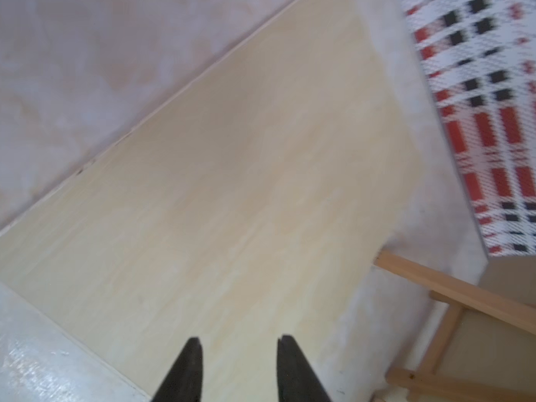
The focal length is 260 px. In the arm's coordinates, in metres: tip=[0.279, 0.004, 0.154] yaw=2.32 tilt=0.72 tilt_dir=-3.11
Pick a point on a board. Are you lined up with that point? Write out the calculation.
Board: at (218, 231)
Where the gripper would land, going straight down: (154, 277)
Gap right in the picture: about 0.057 m
Gap up in the picture: about 0.035 m
Picture right, in the arm's axes = (cos(yaw), sin(yaw)) = (cos(2.32), sin(2.32)) = (-0.681, 0.732)
Picture up, in the arm's axes = (-sin(yaw), cos(yaw)) = (-0.732, -0.681)
Move = gap right * picture right + gap up * picture up = 0.057 * (-0.681, 0.732) + 0.035 * (-0.732, -0.681) = (-0.064, 0.018) m
Target = tip + move = (0.279, 0.004) + (-0.064, 0.018) = (0.215, 0.022) m
Length of the move = sqrt((-0.064)^2 + 0.018^2) = 0.066 m
Lined up (within 0.02 m)? 0.066 >= 0.02, so no
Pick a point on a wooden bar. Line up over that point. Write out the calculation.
Wooden bar: at (497, 307)
Where the gripper would land, going straight down: (154, 277)
Gap right in the picture: about 0.318 m
Gap up in the picture: about -0.040 m
Picture right, in the arm's axes = (cos(yaw), sin(yaw)) = (cos(2.32), sin(2.32)) = (-0.681, 0.732)
Picture up, in the arm's axes = (-sin(yaw), cos(yaw)) = (-0.732, -0.681)
Move = gap right * picture right + gap up * picture up = 0.318 * (-0.681, 0.732) + (-0.040) * (-0.732, -0.681) = (-0.187, 0.260) m
Target = tip + move = (0.279, 0.004) + (-0.187, 0.260) = (0.092, 0.264) m
Length of the move = sqrt((-0.187)^2 + 0.260^2) = 0.320 m
Lined up before the move (within 0.02 m)? 0.320 >= 0.02, so no
